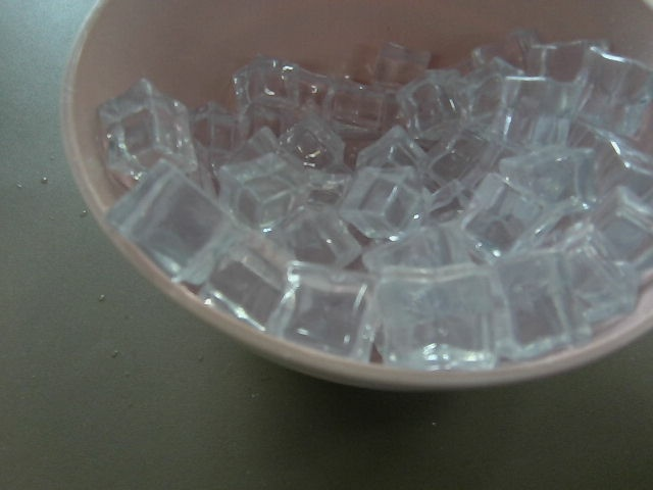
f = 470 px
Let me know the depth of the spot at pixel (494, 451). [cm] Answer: 18.4 cm
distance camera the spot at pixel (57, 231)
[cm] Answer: 22.3 cm
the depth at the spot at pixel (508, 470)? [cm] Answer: 18.1 cm
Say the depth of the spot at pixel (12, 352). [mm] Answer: 195 mm
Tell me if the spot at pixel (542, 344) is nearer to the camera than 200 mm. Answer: Yes
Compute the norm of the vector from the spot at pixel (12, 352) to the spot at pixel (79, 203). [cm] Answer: 7.5 cm
